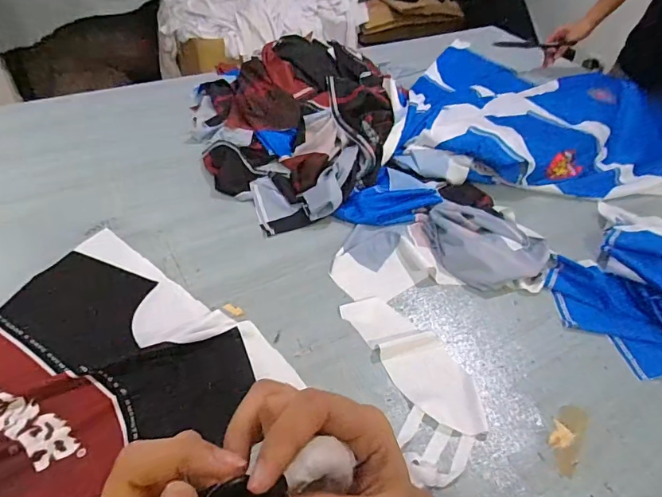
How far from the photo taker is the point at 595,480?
47.1 centimetres

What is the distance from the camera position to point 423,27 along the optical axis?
2.05 metres

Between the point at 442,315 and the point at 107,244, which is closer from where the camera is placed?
the point at 442,315

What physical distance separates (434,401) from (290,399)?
37.4 centimetres

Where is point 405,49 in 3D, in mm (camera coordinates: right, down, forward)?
(234, -622, 1413)

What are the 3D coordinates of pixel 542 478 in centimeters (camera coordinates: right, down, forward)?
(22.5, 24.4, 47.3)

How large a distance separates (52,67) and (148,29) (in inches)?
17.46

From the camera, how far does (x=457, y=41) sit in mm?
1463

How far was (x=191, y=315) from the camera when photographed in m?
0.61

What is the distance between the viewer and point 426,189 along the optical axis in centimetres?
81.5

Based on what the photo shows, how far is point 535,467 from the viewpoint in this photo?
48.1cm

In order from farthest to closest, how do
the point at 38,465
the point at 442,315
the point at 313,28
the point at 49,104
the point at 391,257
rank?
the point at 313,28, the point at 49,104, the point at 391,257, the point at 442,315, the point at 38,465

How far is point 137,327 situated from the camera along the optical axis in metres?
0.60

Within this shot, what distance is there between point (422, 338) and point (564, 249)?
380mm

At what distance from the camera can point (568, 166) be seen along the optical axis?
0.90 m

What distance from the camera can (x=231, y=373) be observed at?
55.6cm

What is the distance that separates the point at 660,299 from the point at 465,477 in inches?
15.70

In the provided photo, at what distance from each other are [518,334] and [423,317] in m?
0.13

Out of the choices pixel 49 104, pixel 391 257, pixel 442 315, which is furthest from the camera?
pixel 49 104

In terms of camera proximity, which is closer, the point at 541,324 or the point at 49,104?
the point at 541,324

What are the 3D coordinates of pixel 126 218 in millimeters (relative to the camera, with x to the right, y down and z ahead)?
(-338, -49, 769)

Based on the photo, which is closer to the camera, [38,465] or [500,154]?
[38,465]

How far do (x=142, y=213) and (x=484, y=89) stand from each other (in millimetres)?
871
